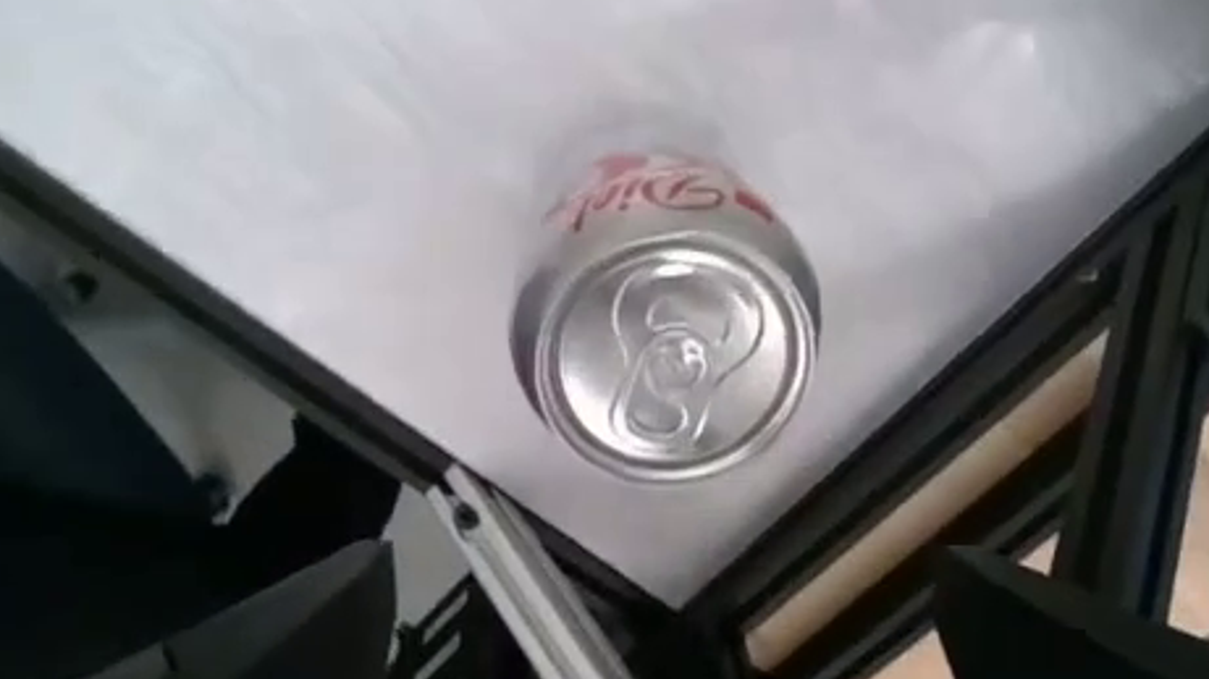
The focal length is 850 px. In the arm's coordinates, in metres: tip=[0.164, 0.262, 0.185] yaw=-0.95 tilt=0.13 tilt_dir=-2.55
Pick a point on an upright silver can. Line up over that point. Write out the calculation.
Upright silver can: at (664, 352)
Spot straight below the gripper: (646, 374)
Offset right in the picture ≈ 0.004 m
Offset up in the picture ≈ 0.004 m
Picture right, in the arm's axes = (cos(yaw), sin(yaw)) = (cos(-0.95), sin(-0.95)) = (0.582, -0.813)
Picture up, in the arm's axes = (-sin(yaw), cos(yaw)) = (0.813, 0.582)
Move = offset right * picture right + offset up * picture up = 0.004 * (0.582, -0.813) + 0.004 * (0.813, 0.582) = (0.006, -0.001) m
Goal = tip + move = (0.164, 0.262) + (0.006, -0.001) = (0.170, 0.261) m
Length of the move = sqrt(0.006^2 + (-0.001)^2) = 0.006 m
Lined up to begin with (within 0.02 m)? 0.006 < 0.02, so yes
